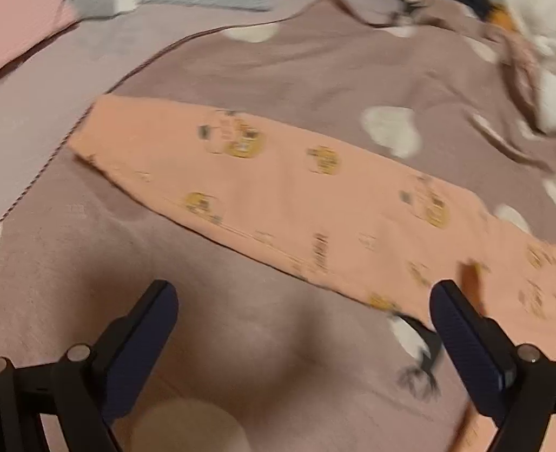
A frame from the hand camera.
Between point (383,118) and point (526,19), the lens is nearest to point (383,118).
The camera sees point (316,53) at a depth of 12.0 inches.
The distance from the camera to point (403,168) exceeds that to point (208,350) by 4.0 inches.
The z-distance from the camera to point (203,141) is 8.9 inches.
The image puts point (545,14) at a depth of 14.0 inches.
